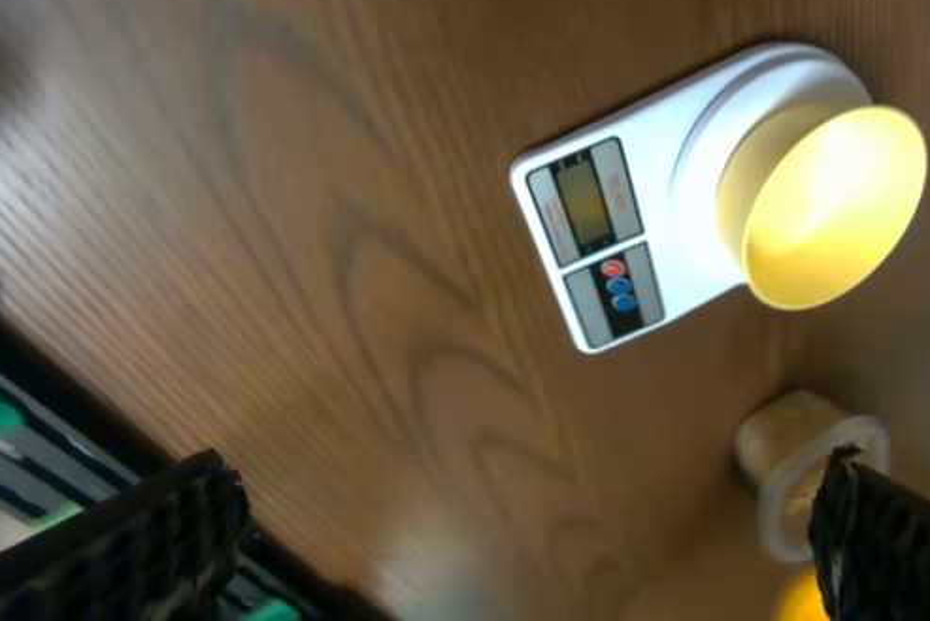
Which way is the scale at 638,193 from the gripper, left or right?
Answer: right
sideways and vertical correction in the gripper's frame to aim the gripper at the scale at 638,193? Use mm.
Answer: right: 60 millimetres, then down: 37 millimetres
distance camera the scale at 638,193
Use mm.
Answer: 351 millimetres
